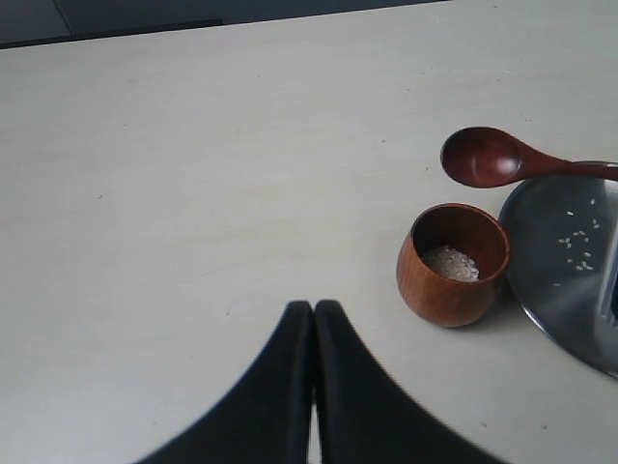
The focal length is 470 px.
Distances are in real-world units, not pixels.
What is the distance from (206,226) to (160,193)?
0.208 ft

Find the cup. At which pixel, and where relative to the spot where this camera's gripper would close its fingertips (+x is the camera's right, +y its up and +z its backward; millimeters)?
(439, 289), offset (89, -22, -205)

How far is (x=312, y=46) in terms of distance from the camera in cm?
59.1

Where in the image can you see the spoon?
(492, 158)

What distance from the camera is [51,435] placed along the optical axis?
344 millimetres

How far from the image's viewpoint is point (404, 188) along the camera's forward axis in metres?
0.460

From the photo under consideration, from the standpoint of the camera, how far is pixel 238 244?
431 mm

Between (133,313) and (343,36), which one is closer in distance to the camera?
(133,313)

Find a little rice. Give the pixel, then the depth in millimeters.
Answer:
(452, 262), 388 millimeters

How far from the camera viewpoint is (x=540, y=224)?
420 millimetres

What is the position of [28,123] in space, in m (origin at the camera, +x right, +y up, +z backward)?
(-0.308, 0.096, -0.531)

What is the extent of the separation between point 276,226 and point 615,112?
0.379m

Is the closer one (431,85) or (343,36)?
(431,85)

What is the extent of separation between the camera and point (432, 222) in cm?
36.1

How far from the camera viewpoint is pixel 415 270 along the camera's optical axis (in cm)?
33.2

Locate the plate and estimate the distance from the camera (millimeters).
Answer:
(561, 281), 394 millimeters

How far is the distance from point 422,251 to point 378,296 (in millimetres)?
52

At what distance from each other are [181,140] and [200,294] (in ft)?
0.604

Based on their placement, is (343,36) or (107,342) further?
(343,36)

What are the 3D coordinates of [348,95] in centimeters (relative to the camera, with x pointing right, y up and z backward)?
(4.6, 13.0, -53.8)

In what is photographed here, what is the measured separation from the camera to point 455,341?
0.371 m
